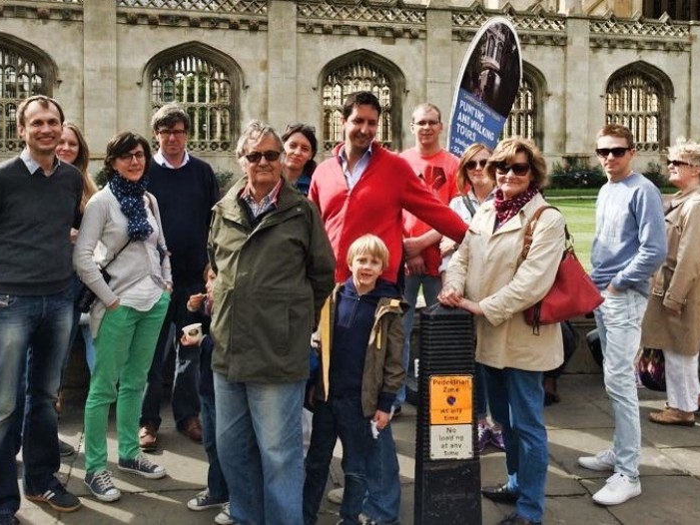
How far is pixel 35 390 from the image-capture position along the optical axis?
387 cm

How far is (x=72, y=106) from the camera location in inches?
901

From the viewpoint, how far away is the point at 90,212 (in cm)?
400

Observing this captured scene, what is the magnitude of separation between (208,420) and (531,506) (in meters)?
1.59

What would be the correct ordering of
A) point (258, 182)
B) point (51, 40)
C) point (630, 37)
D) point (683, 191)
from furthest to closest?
point (630, 37) → point (51, 40) → point (683, 191) → point (258, 182)

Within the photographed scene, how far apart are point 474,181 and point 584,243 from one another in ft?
25.3

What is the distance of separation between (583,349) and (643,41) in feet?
84.8

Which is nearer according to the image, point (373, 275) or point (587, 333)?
point (373, 275)

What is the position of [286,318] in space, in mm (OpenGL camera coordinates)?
(-253, -223, -3224)

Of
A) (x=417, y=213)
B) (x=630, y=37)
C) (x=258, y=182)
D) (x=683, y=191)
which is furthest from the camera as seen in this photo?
(x=630, y=37)

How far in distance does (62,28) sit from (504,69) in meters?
19.9

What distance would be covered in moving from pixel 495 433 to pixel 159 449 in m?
1.99

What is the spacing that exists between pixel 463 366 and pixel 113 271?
1.82 meters

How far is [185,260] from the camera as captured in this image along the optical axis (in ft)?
15.7

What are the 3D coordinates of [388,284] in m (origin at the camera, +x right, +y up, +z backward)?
(0.17, -0.10, -3.66)

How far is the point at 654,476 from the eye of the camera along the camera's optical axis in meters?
4.50

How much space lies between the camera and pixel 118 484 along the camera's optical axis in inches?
165

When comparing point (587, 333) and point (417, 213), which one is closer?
point (417, 213)

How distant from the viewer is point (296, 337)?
10.7 feet

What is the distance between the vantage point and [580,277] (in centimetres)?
385

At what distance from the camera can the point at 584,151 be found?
2878 centimetres

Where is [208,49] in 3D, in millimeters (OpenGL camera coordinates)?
(-4214, 6334, -24145)

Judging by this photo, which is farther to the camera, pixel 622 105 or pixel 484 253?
pixel 622 105
